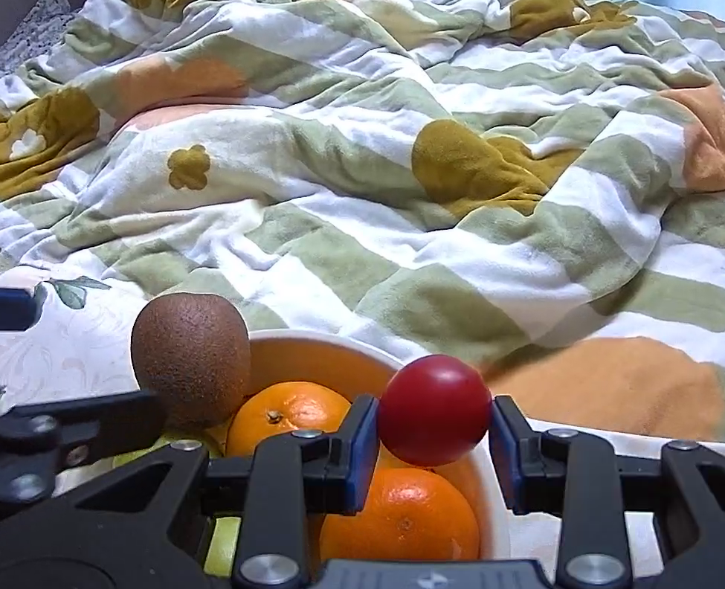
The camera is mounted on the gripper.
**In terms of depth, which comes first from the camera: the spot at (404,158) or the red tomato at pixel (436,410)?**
The red tomato at pixel (436,410).

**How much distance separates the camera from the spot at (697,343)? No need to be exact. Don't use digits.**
Forty-two centimetres.

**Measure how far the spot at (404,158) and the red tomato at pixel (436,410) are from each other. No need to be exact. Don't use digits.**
Fifty-one centimetres.

